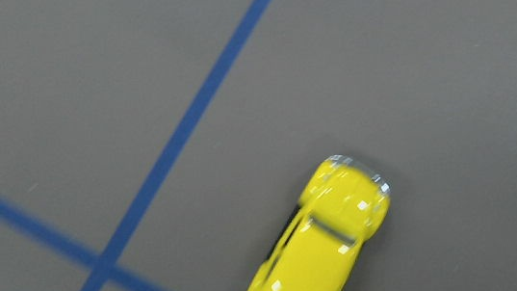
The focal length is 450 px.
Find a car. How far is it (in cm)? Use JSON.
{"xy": [343, 203], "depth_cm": 25.2}
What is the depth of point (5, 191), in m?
0.26
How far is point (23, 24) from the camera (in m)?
0.28
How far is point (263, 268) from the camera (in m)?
0.26
